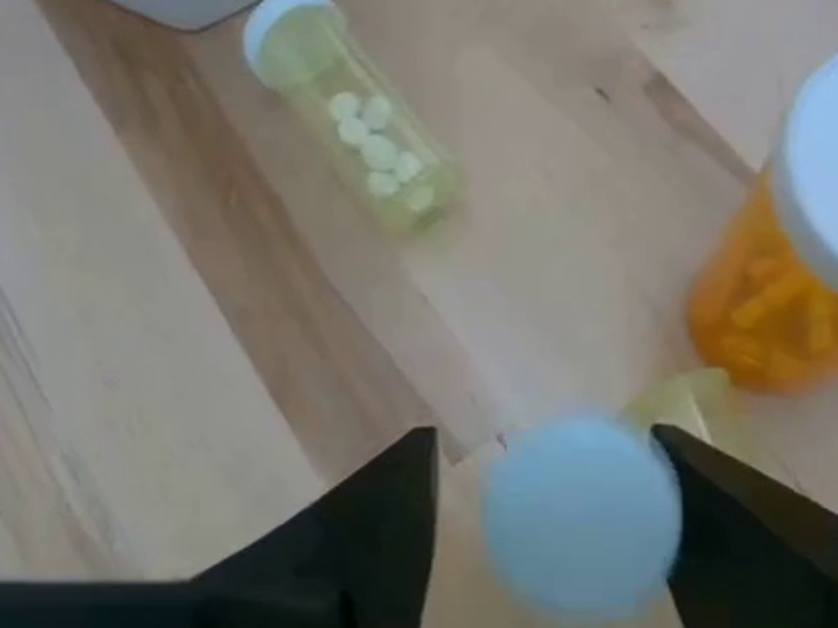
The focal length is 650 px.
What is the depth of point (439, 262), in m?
0.162
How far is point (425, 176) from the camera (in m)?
0.167
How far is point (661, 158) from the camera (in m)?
0.167
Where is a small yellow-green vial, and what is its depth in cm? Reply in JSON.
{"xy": [308, 60], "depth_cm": 17.0}
